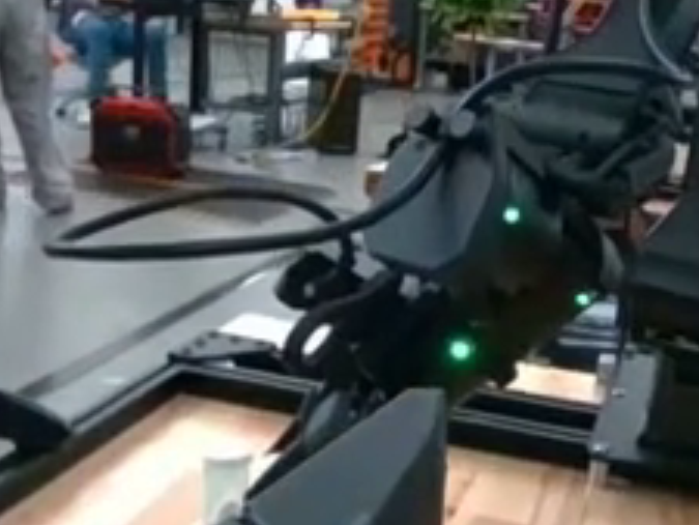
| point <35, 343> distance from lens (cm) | 325 |
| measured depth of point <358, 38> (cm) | 525 |
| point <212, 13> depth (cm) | 548 |
